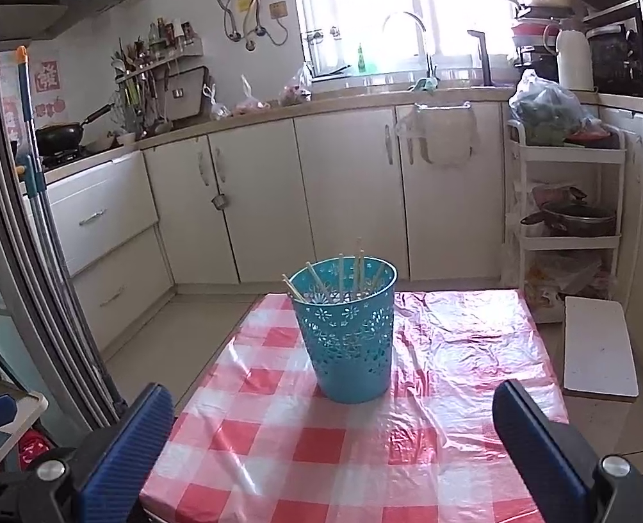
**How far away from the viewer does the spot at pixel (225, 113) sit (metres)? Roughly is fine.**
Approx. 1.54 metres.

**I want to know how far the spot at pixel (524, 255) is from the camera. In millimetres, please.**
Approx. 1124 millimetres.

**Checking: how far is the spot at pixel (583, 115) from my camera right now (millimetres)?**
Approx. 901 millimetres.

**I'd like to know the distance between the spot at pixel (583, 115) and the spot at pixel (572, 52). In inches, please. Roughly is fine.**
Approx. 14 inches.

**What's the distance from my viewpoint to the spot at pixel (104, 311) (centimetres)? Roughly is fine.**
Approx. 137 centimetres.

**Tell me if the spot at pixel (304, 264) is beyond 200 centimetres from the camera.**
No.

